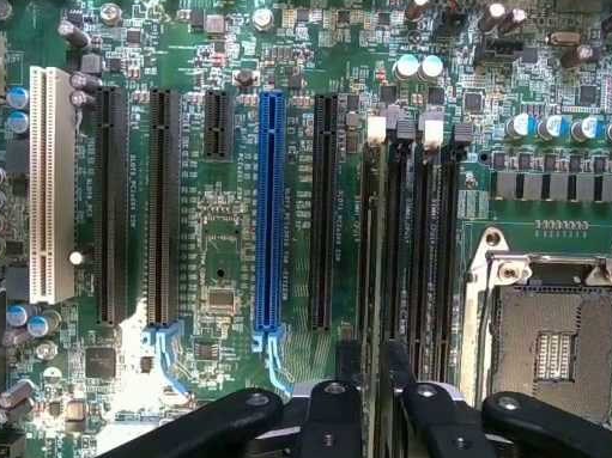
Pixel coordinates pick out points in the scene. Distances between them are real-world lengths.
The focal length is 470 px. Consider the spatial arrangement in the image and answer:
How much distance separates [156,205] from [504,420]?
5.33 inches

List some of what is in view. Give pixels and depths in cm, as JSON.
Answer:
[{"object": "ram", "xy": [377, 316], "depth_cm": 18.2}, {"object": "CPU socket", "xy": [552, 350], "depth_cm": 18.4}]

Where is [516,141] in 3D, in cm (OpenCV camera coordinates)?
(8.3, -3.4, 18.0)

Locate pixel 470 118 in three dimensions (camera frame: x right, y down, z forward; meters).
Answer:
(0.064, -0.043, 0.180)

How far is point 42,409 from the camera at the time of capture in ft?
0.62

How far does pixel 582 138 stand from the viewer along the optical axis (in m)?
0.17

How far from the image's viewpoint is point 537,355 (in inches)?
7.24

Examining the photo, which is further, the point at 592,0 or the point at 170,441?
the point at 592,0

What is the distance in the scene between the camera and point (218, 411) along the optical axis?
0.10m

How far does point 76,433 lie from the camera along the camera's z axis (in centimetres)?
19.1

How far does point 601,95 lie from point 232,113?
0.14 meters

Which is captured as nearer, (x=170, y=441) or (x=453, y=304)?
(x=170, y=441)

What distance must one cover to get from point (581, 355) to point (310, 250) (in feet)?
0.39

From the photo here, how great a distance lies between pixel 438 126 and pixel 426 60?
1.08 inches

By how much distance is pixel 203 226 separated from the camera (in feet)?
0.61

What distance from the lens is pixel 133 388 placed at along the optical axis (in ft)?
0.62

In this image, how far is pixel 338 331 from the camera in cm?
18.6
